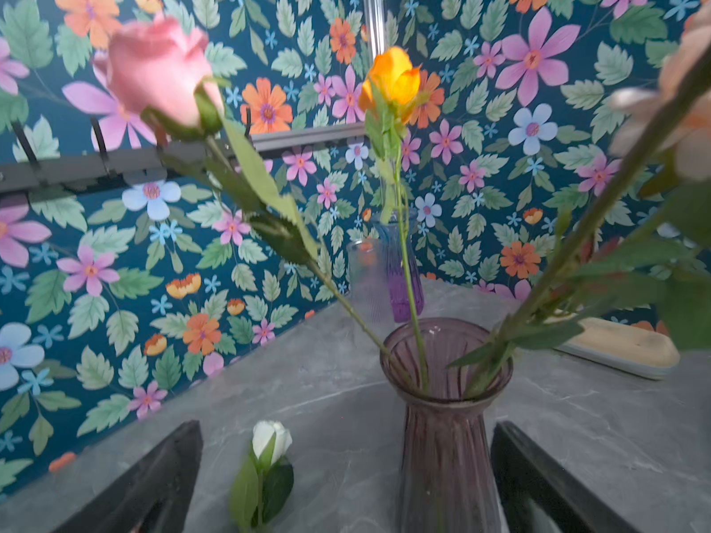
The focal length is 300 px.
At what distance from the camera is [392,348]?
25.3 cm

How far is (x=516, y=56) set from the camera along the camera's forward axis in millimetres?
602

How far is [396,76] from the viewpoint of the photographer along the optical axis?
312 millimetres

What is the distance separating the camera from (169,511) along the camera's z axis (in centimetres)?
7.5

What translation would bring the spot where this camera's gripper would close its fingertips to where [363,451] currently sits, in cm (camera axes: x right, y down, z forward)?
(1.3, 18.5, 31.1)

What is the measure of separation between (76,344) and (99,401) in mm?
102

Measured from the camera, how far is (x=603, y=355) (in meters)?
0.471

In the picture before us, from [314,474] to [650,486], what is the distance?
37.8 centimetres

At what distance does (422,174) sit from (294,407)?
63.9 centimetres

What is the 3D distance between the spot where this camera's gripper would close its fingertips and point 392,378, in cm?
13.6

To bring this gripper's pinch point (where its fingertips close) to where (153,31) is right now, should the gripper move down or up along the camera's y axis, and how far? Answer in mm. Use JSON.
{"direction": "up", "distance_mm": 166}

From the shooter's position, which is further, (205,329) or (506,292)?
(506,292)

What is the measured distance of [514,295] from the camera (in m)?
0.763

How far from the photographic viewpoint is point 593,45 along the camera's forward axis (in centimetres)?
52.4

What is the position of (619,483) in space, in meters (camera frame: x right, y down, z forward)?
(0.291, 0.223, 0.333)

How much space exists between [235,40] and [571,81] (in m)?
0.624

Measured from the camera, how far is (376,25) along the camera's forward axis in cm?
76.7

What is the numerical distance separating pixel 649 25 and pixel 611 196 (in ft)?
1.993

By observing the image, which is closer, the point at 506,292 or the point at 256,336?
the point at 256,336

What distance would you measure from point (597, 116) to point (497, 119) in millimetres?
176

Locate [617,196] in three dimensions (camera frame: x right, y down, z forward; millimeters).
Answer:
(94, -23, 109)

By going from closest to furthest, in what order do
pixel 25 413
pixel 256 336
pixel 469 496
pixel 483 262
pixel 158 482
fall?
pixel 158 482 → pixel 469 496 → pixel 25 413 → pixel 256 336 → pixel 483 262

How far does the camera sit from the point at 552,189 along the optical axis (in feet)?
2.079

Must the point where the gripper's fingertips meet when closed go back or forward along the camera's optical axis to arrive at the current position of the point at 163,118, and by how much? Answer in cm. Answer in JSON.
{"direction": "forward", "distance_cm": 7.2}

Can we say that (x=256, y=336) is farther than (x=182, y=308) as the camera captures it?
Yes

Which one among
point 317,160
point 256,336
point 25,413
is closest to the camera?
point 25,413

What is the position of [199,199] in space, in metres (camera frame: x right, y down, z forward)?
(-0.299, -0.119, 0.563)
